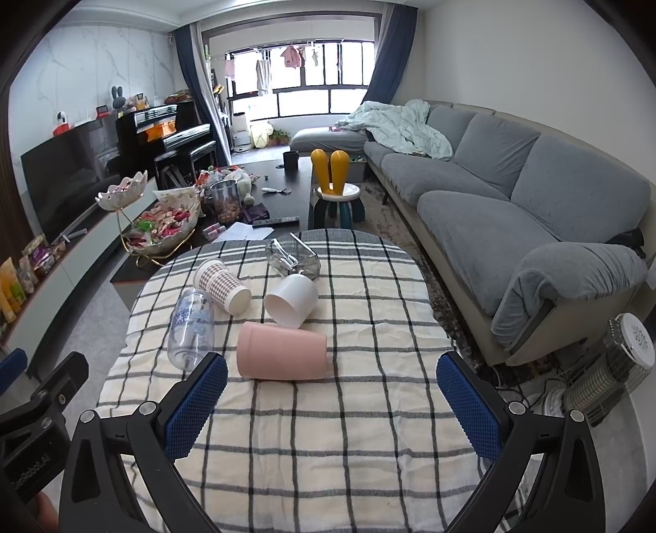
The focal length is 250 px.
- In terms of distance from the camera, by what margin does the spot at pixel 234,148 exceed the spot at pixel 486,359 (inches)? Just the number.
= 128.5
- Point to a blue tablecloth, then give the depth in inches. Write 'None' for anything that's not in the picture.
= None
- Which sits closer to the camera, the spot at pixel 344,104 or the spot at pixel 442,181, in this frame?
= spot at pixel 442,181
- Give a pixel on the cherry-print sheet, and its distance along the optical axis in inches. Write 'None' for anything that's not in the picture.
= None
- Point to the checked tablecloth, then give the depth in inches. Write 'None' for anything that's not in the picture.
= 328,431, 10.4 inches
